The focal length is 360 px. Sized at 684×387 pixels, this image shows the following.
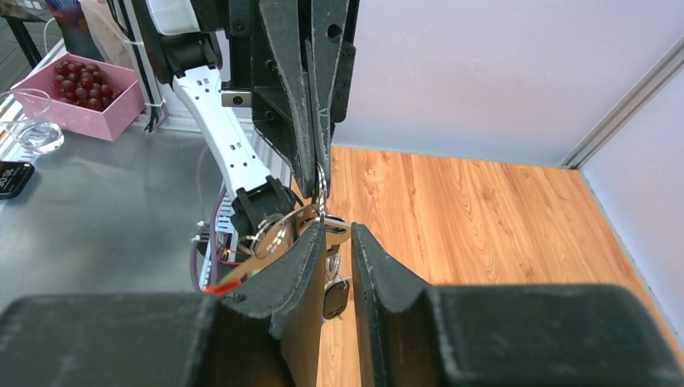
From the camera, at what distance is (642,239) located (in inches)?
28.79

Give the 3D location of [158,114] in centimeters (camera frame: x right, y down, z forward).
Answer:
(-38.9, -16.8, 75.0)

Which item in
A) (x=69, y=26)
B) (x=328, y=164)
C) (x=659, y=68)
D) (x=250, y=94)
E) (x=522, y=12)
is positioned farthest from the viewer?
(x=69, y=26)

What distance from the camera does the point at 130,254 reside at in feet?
1.877

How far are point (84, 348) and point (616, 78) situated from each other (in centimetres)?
95.4

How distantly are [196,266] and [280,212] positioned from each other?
18.4 cm

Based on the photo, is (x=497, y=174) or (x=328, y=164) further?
(x=497, y=174)

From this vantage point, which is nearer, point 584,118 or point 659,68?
point 659,68

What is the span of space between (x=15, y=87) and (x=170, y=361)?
2.813ft

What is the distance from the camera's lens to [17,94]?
632 millimetres

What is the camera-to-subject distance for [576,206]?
2.644 ft

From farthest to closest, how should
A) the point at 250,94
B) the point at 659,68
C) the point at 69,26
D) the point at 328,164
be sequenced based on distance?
the point at 69,26 > the point at 659,68 > the point at 250,94 > the point at 328,164

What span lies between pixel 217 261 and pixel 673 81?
933 mm

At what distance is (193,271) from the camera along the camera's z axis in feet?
1.863

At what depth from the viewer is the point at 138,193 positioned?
2.109ft

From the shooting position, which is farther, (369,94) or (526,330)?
(369,94)

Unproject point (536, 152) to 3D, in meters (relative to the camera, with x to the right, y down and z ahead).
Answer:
(0.492, -0.105, 0.897)

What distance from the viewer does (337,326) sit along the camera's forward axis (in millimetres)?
558

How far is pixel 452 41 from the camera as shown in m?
0.664

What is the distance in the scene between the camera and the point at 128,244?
0.582 metres

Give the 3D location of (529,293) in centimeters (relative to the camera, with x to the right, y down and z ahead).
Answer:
(1.8, 1.0, 3.5)

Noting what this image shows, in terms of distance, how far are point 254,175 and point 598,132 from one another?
81.1 cm

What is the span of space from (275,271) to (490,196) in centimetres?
76.9
